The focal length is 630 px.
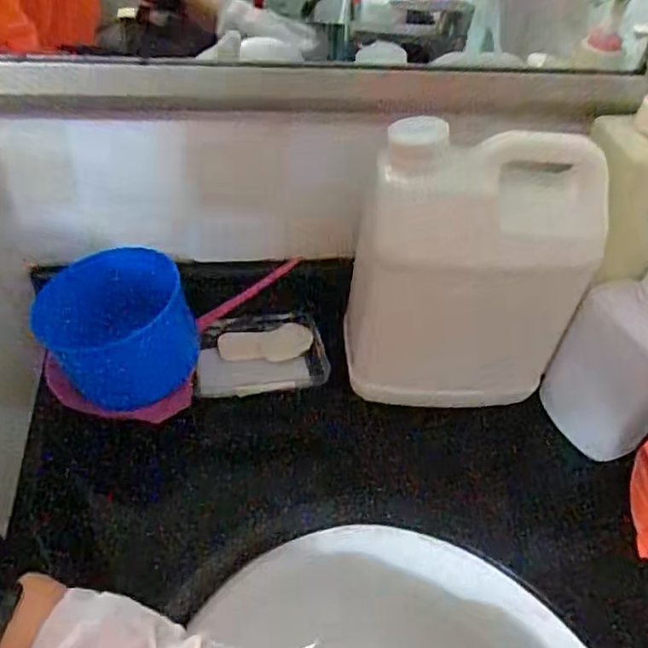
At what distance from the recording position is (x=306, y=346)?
550 millimetres

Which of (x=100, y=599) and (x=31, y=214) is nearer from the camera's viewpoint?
(x=100, y=599)

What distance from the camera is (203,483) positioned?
485 millimetres

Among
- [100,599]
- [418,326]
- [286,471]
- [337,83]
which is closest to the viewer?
[100,599]

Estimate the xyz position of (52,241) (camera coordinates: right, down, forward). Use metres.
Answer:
(-0.215, -0.065, 0.498)

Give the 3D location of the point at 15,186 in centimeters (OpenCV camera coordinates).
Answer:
(-22.4, -10.0, 45.8)

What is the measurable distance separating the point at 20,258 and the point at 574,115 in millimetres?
439

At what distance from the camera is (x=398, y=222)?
16.55 inches

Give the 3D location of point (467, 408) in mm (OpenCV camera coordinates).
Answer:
(120, 71, 524)

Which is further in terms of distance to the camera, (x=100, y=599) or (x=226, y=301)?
(x=226, y=301)

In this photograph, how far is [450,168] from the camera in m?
0.399

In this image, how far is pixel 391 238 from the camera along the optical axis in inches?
16.88

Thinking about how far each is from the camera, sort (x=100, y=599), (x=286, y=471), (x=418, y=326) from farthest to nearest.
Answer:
(x=286, y=471), (x=418, y=326), (x=100, y=599)

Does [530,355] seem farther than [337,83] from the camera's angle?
Yes

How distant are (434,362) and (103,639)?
0.949ft

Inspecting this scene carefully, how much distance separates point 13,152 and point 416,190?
0.912 ft

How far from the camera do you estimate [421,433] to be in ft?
1.730

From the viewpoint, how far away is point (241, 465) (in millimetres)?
499

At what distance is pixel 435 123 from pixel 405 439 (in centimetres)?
26.0

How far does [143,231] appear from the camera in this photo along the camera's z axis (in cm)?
51.5

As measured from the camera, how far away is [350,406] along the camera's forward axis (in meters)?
0.524

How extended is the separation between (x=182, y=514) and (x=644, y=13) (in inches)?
19.97

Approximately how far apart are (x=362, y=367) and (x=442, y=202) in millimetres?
153
